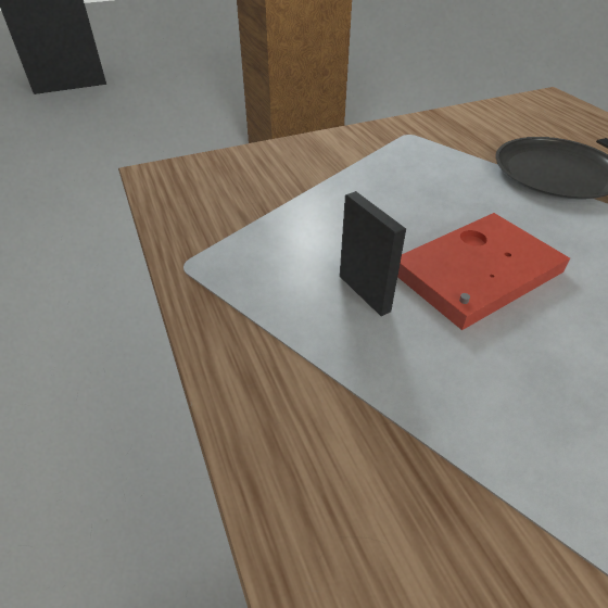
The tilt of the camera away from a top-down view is 46 degrees.
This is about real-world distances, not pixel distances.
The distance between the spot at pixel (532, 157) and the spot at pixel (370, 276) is 0.401 meters.
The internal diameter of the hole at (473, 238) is 0.029 meters.
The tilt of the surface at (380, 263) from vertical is 0 degrees.
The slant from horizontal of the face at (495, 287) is 0 degrees.
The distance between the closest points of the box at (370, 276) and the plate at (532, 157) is 0.283 meters.
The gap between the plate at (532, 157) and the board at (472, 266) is 0.093 meters.
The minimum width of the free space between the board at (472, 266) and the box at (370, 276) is 0.039 meters.
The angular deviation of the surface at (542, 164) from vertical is 90 degrees.
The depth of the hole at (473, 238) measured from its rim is 0.008 meters.
